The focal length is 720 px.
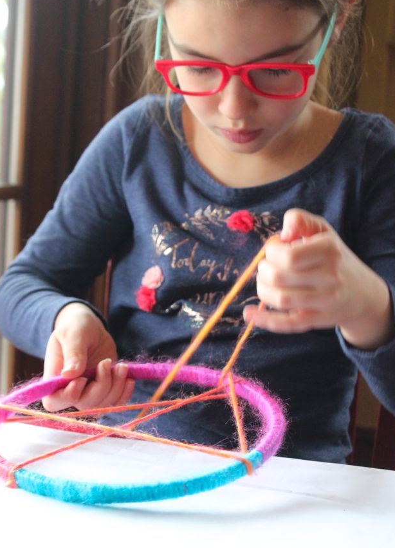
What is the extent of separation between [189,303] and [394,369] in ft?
0.89

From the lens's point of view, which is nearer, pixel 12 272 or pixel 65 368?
pixel 65 368

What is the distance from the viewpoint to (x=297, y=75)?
2.54 feet

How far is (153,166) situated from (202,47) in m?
0.25

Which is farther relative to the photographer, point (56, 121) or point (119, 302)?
point (56, 121)

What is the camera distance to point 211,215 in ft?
3.01

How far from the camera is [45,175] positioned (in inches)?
54.6

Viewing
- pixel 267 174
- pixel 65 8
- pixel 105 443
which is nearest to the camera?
pixel 105 443

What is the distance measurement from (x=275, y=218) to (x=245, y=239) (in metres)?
0.05

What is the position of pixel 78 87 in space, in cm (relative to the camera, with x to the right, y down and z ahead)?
(-23, -37, 142)

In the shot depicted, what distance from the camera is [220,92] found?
2.59 ft

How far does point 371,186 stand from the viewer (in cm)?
89

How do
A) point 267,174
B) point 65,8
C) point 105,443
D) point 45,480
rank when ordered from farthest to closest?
point 65,8, point 267,174, point 105,443, point 45,480

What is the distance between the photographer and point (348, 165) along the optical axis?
900 millimetres

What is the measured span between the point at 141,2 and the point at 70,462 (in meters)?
0.69

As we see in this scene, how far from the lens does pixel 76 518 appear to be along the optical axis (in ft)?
1.67

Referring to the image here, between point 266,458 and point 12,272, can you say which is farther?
point 12,272

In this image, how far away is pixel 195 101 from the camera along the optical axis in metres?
0.82

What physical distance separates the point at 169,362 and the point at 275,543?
14.5 inches

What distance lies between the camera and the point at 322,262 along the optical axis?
590 millimetres

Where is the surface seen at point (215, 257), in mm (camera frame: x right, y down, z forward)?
(22, -21, 901)

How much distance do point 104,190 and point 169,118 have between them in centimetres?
14

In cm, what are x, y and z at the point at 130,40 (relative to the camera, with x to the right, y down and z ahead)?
(-14, -47, 145)
